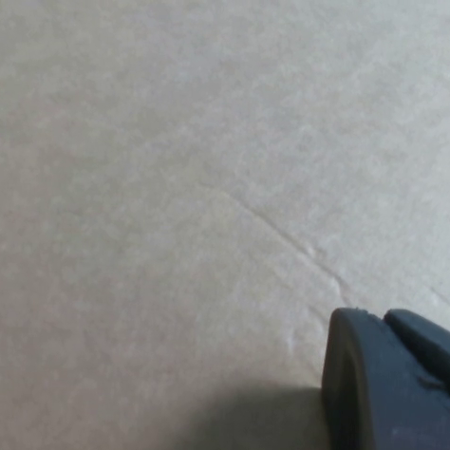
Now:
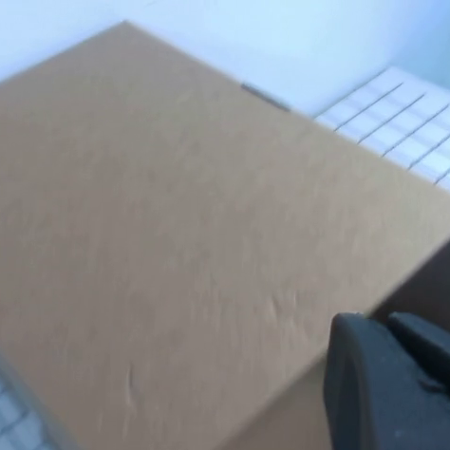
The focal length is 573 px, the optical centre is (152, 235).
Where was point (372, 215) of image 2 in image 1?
out of view
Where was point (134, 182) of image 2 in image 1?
[122, 36]
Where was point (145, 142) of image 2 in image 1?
out of view
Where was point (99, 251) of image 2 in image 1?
[53, 172]
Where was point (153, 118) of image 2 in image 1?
out of view
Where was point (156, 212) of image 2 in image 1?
[176, 99]
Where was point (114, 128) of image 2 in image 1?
out of view
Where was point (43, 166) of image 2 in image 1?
out of view
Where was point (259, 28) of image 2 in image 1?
out of view
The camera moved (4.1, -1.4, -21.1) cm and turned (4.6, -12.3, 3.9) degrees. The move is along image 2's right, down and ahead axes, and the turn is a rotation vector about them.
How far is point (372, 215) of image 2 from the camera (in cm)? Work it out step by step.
Match in image 1: out of view, so can't triangulate
Estimated depth: about 37.5 cm
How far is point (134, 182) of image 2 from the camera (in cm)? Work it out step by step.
Match in image 1: (122, 36)
Lens distortion: small
Corrected for the turn = (122, 36) rotated by (-4.6, 12.3, -3.9) degrees = (233, 83)
Parallax in x = 233 - 134 = 99 px
Pixels from centre = 233 - 152 = 81 px
Depth = (focal length * move right - pixels from centre * move ahead) / parallax = (573 * 4.1 - 81 * (-21.1)) / 99 = (2349.3 - (-1709.1)) / 99 = 4058.4 / 99 = 41.0 cm
